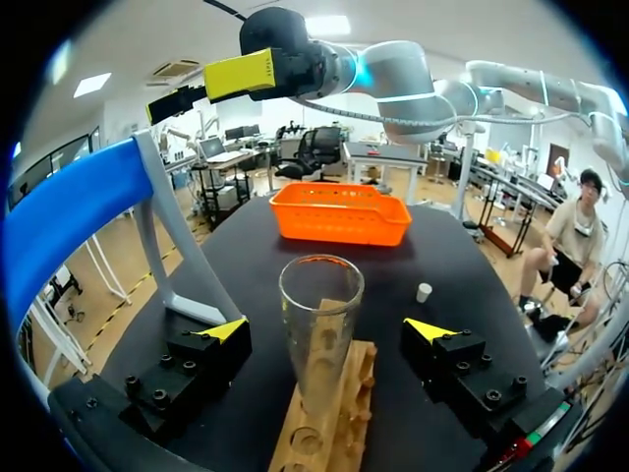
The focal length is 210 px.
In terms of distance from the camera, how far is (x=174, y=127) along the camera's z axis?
1.724 meters

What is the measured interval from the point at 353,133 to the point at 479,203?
326.0 centimetres

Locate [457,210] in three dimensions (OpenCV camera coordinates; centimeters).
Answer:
(153.9, -40.2, 204.3)

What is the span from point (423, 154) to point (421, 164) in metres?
3.568

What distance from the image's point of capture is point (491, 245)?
1.811 metres

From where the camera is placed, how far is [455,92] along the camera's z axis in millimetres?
255

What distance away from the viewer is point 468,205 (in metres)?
2.853

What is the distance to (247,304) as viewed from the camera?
11.85 inches

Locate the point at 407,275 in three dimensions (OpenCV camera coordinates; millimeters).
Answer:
(150, 55, 356)

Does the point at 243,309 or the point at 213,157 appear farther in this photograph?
the point at 213,157

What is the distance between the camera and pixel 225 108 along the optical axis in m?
4.594

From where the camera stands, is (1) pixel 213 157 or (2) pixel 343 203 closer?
(2) pixel 343 203

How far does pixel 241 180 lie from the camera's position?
8.076ft

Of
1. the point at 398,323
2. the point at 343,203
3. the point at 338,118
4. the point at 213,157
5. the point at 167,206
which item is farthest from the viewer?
the point at 338,118

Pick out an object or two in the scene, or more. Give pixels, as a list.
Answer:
- glass tube [319, 339]

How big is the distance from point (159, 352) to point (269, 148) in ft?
7.918

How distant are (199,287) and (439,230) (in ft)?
1.891

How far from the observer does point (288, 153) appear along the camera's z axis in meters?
3.691
